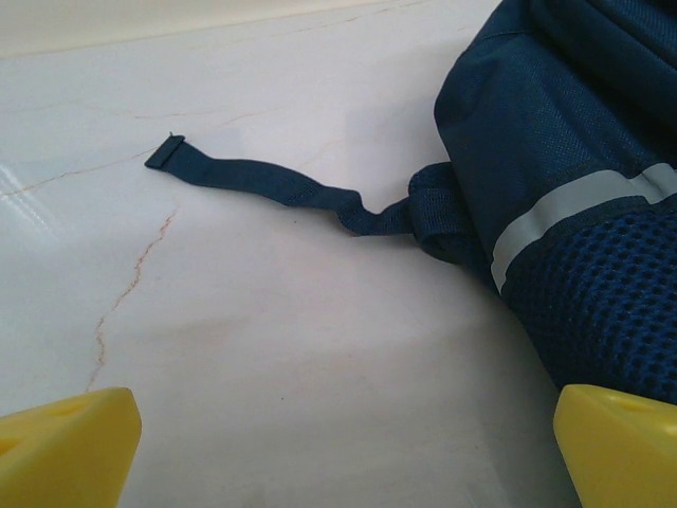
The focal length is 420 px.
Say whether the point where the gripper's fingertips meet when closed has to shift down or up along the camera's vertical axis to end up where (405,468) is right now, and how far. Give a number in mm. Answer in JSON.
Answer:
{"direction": "down", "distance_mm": 36}

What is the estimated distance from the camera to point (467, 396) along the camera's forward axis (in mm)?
149

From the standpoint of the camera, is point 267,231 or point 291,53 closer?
point 267,231

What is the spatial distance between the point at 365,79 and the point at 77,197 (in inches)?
7.72

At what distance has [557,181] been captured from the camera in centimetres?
12.4

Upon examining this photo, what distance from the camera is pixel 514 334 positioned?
0.533 ft

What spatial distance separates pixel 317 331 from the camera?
0.17 meters

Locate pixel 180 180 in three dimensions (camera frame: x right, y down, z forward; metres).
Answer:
(-0.090, -0.041, 0.235)

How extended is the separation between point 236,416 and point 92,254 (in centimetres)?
11.7

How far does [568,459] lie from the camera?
0.09 meters

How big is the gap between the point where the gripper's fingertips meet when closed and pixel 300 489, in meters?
0.06

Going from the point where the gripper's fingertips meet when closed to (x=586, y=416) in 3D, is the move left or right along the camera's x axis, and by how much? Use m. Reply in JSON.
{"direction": "right", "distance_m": 0.048}

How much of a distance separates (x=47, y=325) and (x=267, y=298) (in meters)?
0.10

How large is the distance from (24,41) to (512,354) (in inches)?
18.50

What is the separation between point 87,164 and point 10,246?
2.57 inches

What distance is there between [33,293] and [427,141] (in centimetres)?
21.7

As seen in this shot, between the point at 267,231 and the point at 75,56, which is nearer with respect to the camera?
the point at 267,231

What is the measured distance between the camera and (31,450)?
0.07 meters

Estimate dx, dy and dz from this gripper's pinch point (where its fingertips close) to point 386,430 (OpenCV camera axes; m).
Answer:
(0.015, 0.027, 0.051)

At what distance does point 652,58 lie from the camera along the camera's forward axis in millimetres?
123

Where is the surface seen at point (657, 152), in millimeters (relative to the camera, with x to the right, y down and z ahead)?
(92, -29, 119)

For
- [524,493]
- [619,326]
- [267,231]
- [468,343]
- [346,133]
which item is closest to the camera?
[619,326]

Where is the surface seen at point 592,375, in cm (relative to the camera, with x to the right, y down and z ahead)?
(6.5, 3.1, 10.6)

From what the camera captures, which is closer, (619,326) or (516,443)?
(619,326)

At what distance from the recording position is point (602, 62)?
0.14 m

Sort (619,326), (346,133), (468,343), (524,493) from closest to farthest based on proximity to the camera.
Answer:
(619,326) < (524,493) < (468,343) < (346,133)

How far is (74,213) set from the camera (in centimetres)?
22.5
